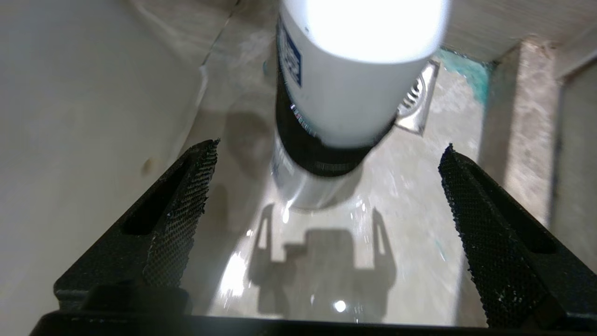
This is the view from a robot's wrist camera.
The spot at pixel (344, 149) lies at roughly 14.6 cm from the camera.
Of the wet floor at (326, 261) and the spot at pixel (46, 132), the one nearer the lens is the spot at pixel (46, 132).
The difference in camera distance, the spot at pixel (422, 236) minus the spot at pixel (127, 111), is 8.1 cm.
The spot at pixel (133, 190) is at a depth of 25.2 cm.
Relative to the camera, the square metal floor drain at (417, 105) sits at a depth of 35.0 cm.
